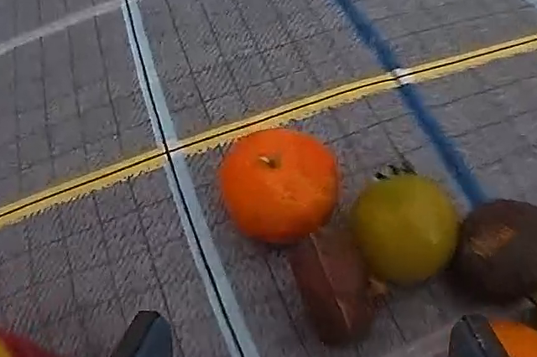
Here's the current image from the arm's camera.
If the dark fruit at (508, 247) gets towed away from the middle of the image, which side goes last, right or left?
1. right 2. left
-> 2.
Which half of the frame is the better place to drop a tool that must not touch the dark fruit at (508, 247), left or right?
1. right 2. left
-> 2.
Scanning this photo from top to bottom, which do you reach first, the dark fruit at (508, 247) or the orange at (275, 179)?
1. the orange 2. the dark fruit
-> 1.
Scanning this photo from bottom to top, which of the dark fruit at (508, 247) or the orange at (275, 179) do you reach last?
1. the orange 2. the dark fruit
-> 1.
